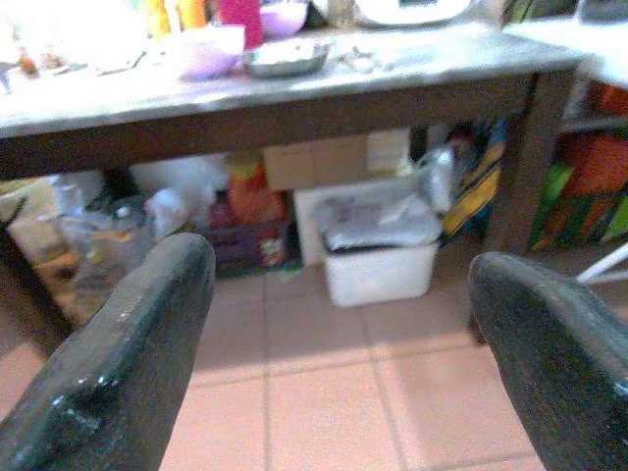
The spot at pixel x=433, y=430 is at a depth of 85.6 cm.
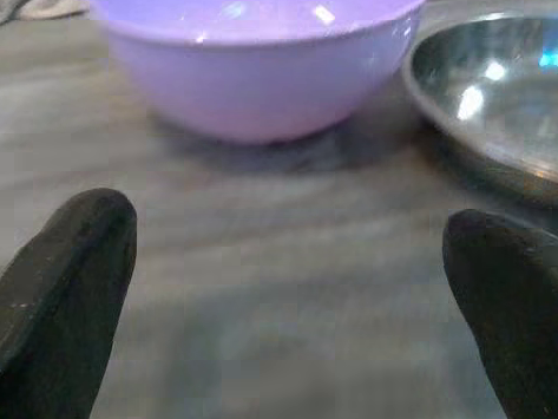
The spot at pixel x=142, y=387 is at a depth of 12.3 cm.
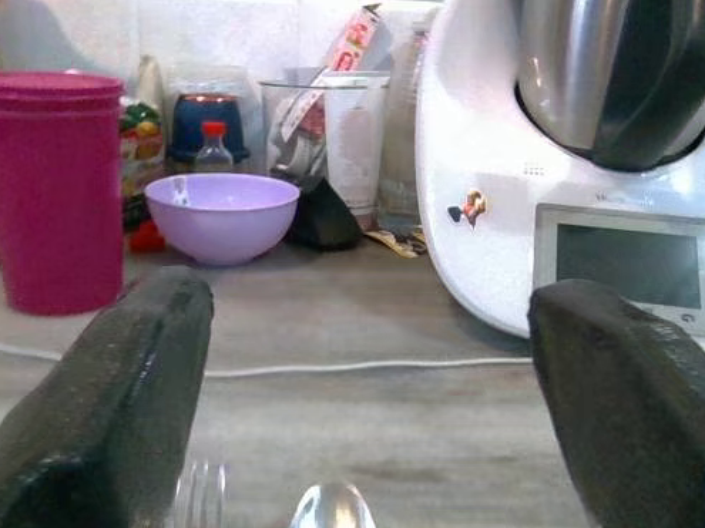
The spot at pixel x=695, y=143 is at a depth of 44.5 cm.
